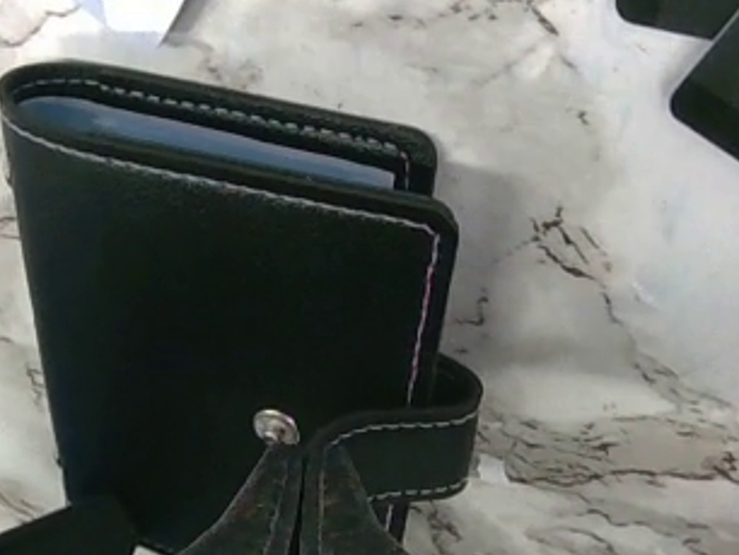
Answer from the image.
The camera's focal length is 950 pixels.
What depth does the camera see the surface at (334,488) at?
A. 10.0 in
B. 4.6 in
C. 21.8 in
B.
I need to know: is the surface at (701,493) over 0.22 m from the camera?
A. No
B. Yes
A.
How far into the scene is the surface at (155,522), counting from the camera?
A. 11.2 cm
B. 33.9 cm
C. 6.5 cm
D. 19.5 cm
D.
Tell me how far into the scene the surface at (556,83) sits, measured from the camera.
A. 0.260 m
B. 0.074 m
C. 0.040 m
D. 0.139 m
D.
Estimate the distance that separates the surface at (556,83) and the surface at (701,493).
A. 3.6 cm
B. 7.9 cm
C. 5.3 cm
B.
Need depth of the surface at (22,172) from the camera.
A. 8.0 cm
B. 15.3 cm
B.
